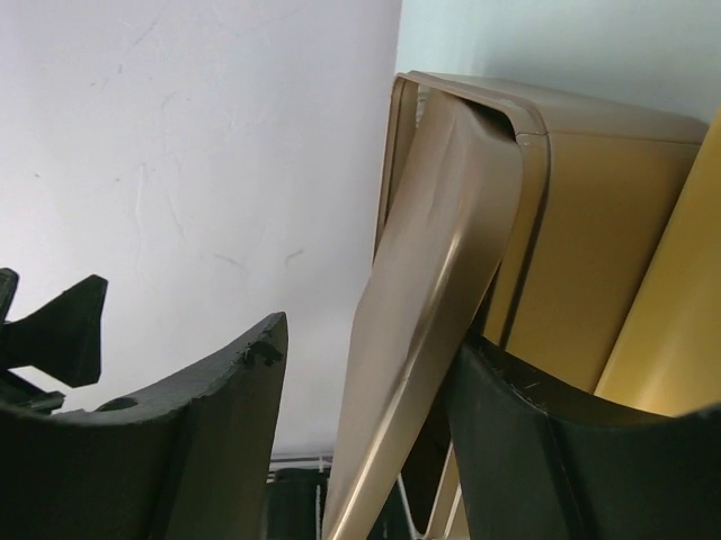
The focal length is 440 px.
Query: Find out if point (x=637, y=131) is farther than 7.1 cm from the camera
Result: Yep
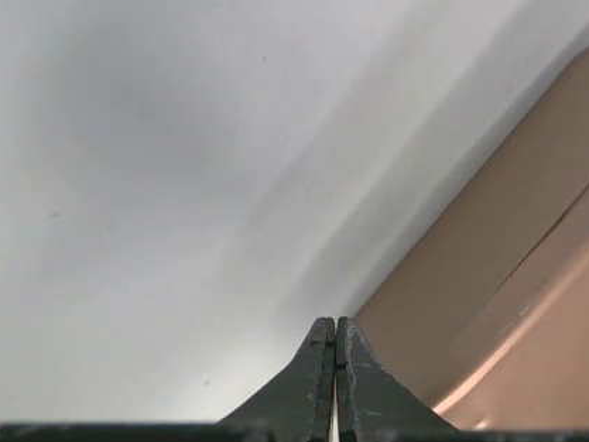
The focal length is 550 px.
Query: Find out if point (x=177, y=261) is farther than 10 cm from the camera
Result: Yep
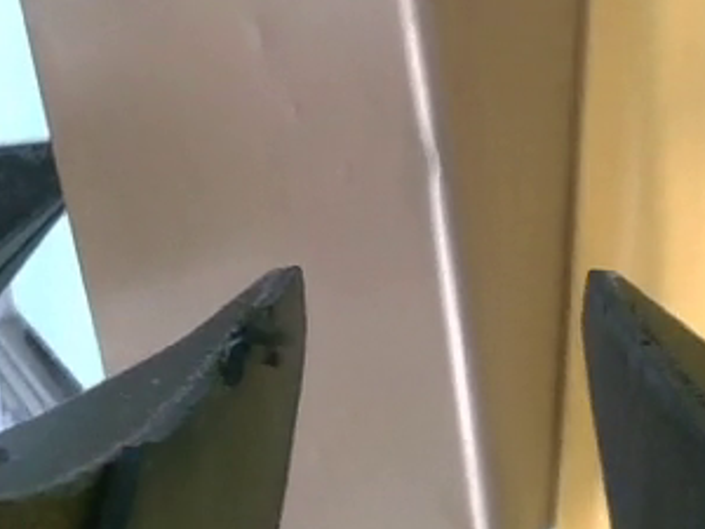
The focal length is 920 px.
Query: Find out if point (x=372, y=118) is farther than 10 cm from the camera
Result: Yep
